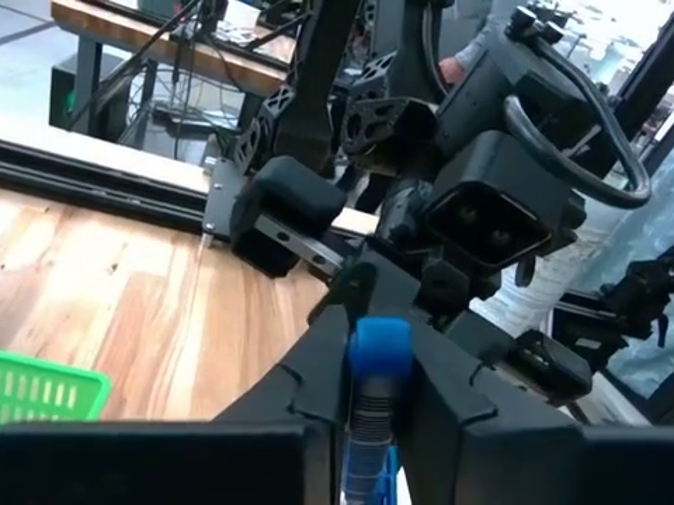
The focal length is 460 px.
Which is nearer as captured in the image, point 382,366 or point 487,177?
point 382,366

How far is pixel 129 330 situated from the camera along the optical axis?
1.228ft

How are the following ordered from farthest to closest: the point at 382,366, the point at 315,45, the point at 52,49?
the point at 52,49 → the point at 315,45 → the point at 382,366

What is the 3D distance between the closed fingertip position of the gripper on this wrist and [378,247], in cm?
10.1

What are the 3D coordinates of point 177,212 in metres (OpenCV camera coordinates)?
(-0.186, -0.047, 0.523)

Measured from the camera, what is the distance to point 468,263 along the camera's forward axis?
21.2 cm

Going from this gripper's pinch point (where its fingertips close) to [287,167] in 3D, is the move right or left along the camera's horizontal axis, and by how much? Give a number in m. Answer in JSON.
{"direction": "left", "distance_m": 0.029}

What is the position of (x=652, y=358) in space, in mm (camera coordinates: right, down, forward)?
(1426, 480, 2081)

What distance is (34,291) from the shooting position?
37.0 cm

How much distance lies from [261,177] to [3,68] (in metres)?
3.36

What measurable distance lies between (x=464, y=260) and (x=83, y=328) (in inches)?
12.05

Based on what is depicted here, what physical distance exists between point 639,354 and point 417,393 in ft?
8.27

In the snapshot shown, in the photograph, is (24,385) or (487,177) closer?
(487,177)

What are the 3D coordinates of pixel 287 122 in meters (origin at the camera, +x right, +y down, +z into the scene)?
(-0.051, -0.132, 0.462)

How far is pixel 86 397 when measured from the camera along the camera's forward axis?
26.1 centimetres

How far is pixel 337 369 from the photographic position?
0.07 meters

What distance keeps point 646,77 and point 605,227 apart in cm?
34.8

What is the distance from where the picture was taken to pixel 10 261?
15.19 inches

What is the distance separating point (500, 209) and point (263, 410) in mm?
152

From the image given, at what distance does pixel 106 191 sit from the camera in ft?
1.66

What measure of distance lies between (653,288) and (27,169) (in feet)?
2.78

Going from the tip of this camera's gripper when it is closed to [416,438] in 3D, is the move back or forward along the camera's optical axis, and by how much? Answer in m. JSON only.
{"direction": "back", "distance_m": 0.030}

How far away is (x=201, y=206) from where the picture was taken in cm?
55.8

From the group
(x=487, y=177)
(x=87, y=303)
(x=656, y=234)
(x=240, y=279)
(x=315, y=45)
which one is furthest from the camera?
(x=656, y=234)

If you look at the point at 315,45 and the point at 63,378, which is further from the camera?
the point at 315,45

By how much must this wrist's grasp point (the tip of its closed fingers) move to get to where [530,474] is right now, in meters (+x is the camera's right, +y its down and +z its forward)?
(0.013, 0.002, -0.064)

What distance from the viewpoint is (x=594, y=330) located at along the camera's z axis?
698 mm
